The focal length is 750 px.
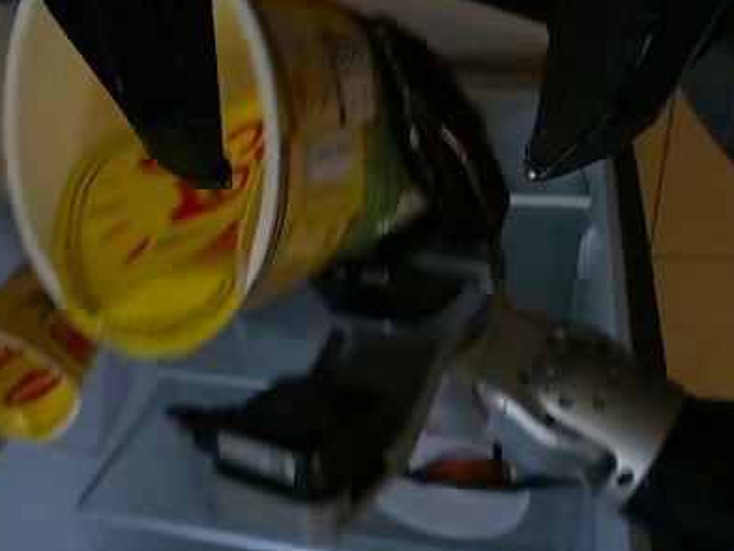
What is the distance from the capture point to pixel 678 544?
0.300m

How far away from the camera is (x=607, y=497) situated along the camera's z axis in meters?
0.308

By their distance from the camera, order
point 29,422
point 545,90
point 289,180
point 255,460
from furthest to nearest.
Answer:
point 29,422
point 255,460
point 289,180
point 545,90

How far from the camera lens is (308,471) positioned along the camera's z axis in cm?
21.0

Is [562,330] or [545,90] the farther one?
[562,330]

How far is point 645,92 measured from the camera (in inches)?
3.30

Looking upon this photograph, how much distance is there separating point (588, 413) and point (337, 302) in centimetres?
11.3

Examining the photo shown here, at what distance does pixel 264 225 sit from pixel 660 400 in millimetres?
205

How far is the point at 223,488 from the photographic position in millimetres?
228

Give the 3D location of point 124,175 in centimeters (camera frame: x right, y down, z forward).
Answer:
(-6.7, -2.8, 20.0)

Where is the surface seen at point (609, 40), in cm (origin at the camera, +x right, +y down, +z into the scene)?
(2.6, -2.6, 8.3)

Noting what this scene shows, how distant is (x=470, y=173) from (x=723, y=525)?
0.170 m

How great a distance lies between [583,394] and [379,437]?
0.111 m

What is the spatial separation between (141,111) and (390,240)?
0.166 meters

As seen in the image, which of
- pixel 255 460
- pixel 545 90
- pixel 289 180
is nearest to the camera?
pixel 545 90

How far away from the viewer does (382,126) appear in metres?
0.204

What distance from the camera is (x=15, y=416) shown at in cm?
39.8

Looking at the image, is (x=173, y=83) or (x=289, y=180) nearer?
(x=173, y=83)

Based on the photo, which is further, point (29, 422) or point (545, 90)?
point (29, 422)

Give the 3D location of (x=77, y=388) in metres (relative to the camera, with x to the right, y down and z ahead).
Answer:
(-0.151, 0.060, 0.378)

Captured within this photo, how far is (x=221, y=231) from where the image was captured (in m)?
0.189

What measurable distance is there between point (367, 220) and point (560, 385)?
133 millimetres

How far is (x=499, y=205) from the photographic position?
235mm
